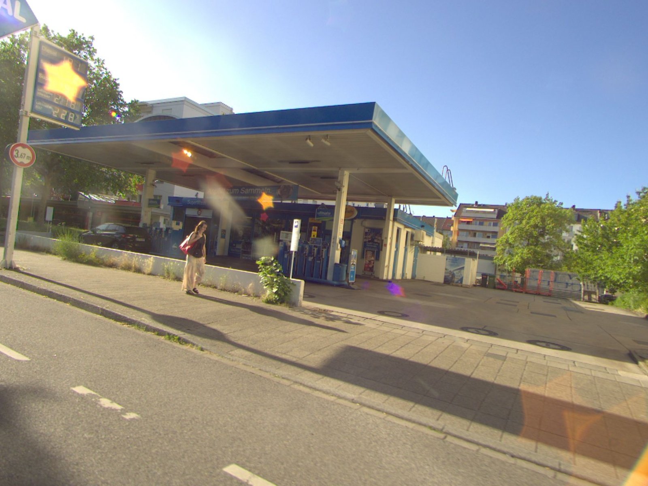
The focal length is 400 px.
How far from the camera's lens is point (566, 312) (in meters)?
16.0

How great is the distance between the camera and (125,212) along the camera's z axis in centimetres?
4966

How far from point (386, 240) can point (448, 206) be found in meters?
4.05

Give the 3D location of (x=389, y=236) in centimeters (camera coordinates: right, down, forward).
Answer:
(353, -32, 2180)

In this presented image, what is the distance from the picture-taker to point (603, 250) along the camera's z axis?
25.7 m

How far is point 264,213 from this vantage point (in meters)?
26.7

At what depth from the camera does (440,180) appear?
1834cm

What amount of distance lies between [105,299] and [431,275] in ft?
73.7

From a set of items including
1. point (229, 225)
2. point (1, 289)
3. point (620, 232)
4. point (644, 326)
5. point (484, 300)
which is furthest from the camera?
point (229, 225)

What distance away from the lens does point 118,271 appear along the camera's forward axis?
40.8ft

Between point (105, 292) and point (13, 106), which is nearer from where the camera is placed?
point (105, 292)

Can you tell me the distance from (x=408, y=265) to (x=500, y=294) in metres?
5.61

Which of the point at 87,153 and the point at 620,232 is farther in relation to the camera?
the point at 620,232

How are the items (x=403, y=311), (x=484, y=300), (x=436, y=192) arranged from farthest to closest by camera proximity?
(x=436, y=192) → (x=484, y=300) → (x=403, y=311)

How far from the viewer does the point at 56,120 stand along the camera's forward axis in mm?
10819

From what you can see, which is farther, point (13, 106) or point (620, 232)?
point (13, 106)

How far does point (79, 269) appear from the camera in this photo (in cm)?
1178

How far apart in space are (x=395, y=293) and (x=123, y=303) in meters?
10.4

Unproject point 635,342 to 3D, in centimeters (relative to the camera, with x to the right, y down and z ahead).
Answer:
(762, 235, 996)

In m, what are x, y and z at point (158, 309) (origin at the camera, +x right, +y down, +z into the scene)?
(-3.18, 1.22, 7.54)

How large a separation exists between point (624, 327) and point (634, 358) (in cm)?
629

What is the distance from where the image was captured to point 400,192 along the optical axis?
20211 millimetres

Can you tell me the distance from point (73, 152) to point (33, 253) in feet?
23.2
